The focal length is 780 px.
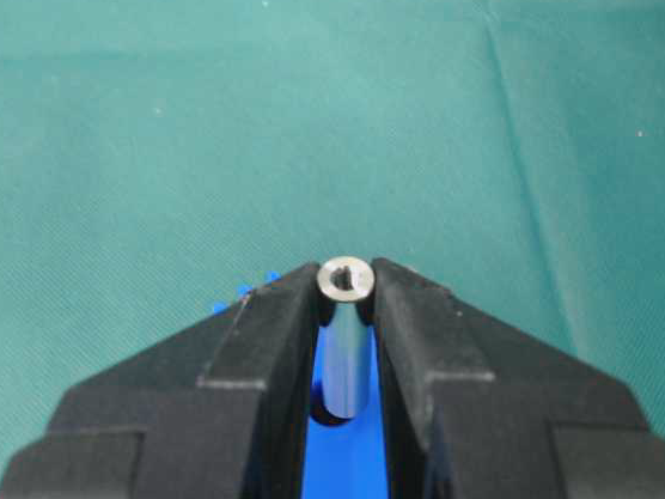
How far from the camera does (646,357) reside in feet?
0.73

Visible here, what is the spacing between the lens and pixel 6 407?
0.21 meters

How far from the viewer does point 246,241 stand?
9.02 inches

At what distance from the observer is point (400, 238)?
0.23 m

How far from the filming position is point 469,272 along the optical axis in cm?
22.7
